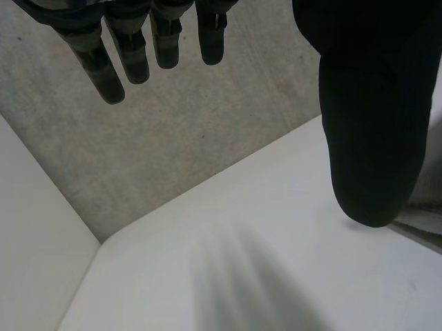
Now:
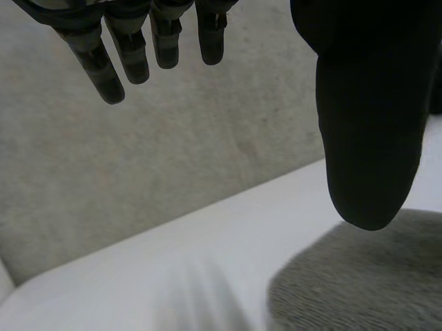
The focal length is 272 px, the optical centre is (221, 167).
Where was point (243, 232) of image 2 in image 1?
[300, 165]
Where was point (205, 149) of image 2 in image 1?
[245, 96]
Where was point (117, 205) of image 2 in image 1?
[171, 162]
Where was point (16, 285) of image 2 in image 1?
[100, 243]
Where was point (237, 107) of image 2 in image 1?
[271, 48]
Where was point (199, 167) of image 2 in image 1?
[242, 115]
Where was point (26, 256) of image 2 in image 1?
[103, 217]
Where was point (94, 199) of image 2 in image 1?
[151, 159]
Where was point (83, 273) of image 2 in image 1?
[156, 223]
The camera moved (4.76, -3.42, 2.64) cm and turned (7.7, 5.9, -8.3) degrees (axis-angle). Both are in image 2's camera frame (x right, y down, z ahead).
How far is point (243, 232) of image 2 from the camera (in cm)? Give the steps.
Match in image 1: (300, 165)
Lens distortion: small
Corrected for the turn = (300, 165) rotated by (-7.7, -5.9, 8.3) degrees = (268, 211)
Shift in x = 268 − 243 = 25 px
Pixels from centre = 268 − 221 = 47 px
Depth = (focal length × move right − pixels from centre × move ahead) / shift = (272 × 4.76 − 47 × 2.64) / 25 = (1294.72 − 124.08) / 25 = 1170.64 / 25 = 46.8 cm
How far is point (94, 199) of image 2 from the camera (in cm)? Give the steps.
Match in image 1: (151, 159)
Lens distortion: small
Corrected for the turn = (151, 159) rotated by (-7.7, -5.9, 8.3) degrees = (119, 183)
Shift in x = 119 − 94 = 25 px
Pixels from centre = 119 − 221 = -102 px
Depth = (focal length × move right − pixels from centre × move ahead) / shift = (272 × 4.76 − (-102) × 2.64) / 25 = (1294.72 − (-269.28)) / 25 = 1564 / 25 = 62.6 cm
